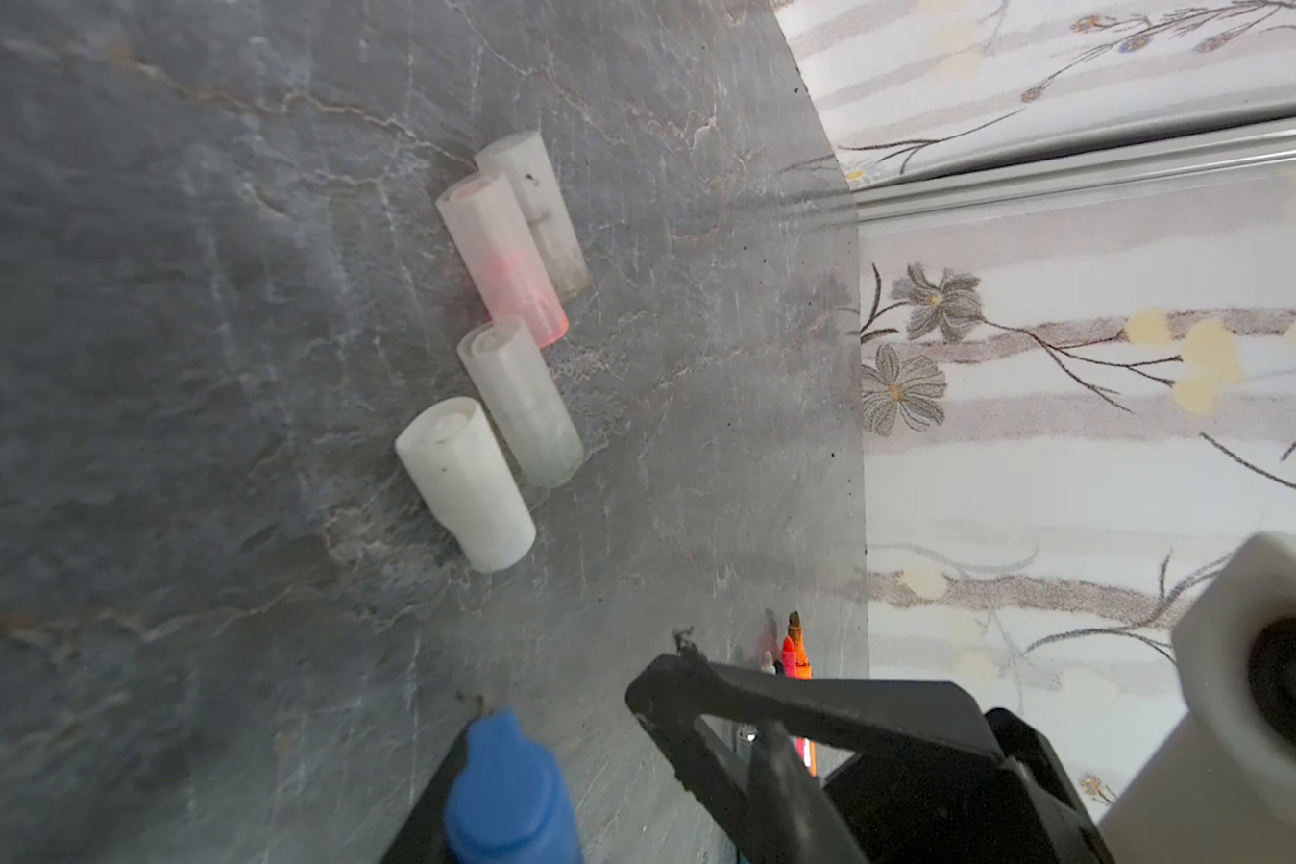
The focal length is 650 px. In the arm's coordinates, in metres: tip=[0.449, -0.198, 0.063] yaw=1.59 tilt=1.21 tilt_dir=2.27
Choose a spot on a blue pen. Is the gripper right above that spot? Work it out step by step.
Blue pen: pixel (513, 809)
Spot straight below the gripper: (390, 700)
Offset right in the picture ~ -0.028 m, after correcting for the viewing angle (in raw pixels, the point is right of the landing spot)
Offset up in the picture ~ 0.003 m
Picture right, in the arm's axes = (cos(yaw), sin(yaw)) = (cos(1.59), sin(1.59)) = (-0.019, 1.000)
Picture up, in the arm's axes = (-sin(yaw), cos(yaw)) = (-1.000, -0.019)
Move = offset right * picture right + offset up * picture up = -0.028 * (-0.019, 1.000) + 0.003 * (-1.000, -0.019) = (-0.002, -0.028) m
Goal = tip + move = (0.449, -0.198) + (-0.002, -0.028) = (0.447, -0.226) m
Length of the move = sqrt((-0.002)**2 + (-0.028)**2) = 0.028 m
Lined up (within 0.02 m)? 0.028 >= 0.02, so no
